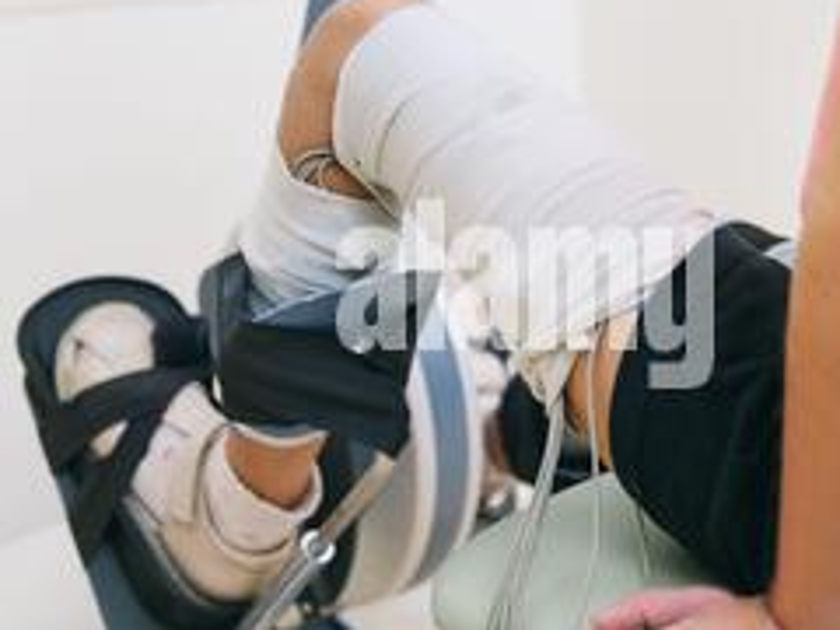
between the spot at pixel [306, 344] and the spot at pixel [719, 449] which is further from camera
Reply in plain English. That would be the spot at pixel [306, 344].
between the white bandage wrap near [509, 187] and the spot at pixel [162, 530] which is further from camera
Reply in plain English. That would be the spot at pixel [162, 530].
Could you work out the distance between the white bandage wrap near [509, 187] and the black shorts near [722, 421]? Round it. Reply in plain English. I get 0.2 m.
